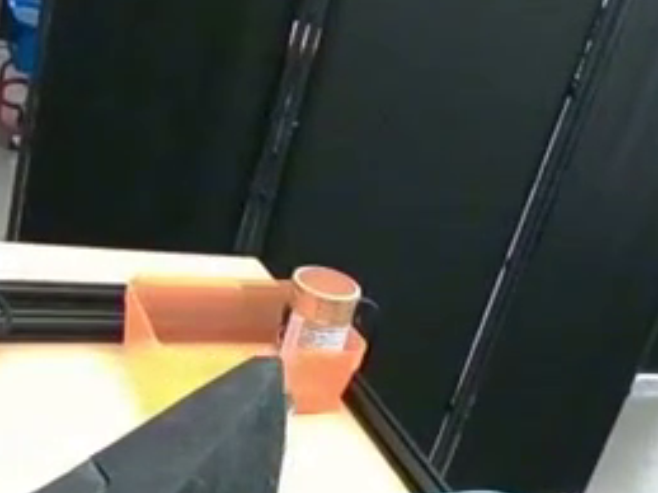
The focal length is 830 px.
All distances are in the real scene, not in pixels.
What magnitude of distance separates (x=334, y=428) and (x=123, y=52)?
96.1 cm

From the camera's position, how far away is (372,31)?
54.70 inches

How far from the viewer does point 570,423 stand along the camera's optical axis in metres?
2.044

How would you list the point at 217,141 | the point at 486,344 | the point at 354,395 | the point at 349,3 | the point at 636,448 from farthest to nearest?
the point at 636,448 → the point at 486,344 → the point at 217,141 → the point at 349,3 → the point at 354,395

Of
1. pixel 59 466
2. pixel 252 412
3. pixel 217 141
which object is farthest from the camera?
pixel 217 141

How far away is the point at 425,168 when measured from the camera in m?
1.538

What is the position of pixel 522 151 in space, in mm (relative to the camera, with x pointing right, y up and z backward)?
(384, 189, -1595)

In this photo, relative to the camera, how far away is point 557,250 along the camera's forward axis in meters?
1.747

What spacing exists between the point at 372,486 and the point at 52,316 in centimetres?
31.0

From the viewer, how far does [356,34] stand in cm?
138.3

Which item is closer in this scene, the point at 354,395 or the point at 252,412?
the point at 252,412

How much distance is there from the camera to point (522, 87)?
1531 millimetres

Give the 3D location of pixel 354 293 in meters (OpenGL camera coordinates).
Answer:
(0.023, -0.039, -0.691)

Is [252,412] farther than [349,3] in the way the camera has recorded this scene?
No

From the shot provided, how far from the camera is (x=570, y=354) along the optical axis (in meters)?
1.921

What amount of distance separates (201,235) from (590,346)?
3.226ft

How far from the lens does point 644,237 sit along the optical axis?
1.848 m

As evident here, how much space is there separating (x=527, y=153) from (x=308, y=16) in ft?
1.721

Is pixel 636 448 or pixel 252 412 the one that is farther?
pixel 636 448

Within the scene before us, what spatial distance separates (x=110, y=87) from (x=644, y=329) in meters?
1.374

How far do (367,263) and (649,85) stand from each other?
69.4 centimetres

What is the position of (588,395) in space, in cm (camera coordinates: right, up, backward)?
(65.9, -37.6, -202.6)

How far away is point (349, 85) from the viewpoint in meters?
1.419
